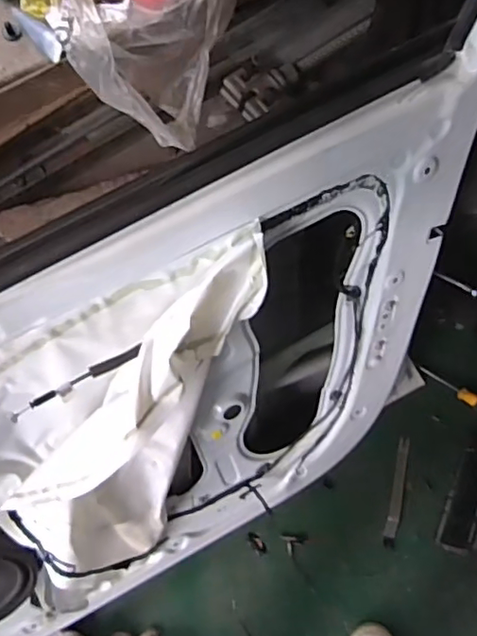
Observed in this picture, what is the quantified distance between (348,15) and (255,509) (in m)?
0.98

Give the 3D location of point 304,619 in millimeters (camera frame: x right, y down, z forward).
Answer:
(128, 584, 1051)

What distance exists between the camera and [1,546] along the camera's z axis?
721mm

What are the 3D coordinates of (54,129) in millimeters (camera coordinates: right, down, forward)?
(-351, -354, 1108)

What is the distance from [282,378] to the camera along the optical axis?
36.78 inches

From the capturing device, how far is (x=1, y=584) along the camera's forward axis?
2.524 ft

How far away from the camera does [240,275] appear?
61.3cm

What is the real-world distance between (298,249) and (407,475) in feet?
1.87

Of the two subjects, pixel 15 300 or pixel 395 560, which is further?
pixel 395 560

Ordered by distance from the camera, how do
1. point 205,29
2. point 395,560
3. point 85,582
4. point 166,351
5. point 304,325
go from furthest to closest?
1. point 395,560
2. point 304,325
3. point 85,582
4. point 166,351
5. point 205,29

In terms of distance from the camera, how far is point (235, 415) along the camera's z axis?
81.3 centimetres

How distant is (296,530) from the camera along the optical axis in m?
1.08

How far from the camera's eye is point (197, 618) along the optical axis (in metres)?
1.06

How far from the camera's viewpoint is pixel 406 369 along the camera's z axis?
45.44 inches

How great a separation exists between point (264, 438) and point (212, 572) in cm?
29.0

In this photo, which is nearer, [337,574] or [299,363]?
[299,363]

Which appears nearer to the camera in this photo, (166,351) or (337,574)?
(166,351)

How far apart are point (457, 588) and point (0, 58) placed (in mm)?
1143

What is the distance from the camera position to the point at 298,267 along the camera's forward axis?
0.85 metres

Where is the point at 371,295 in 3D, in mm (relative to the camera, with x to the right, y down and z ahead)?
(181, -29, 774)

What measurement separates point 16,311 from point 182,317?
0.16 m

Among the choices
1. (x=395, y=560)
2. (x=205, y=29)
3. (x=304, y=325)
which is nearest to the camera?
(x=205, y=29)

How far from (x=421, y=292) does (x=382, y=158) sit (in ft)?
0.81
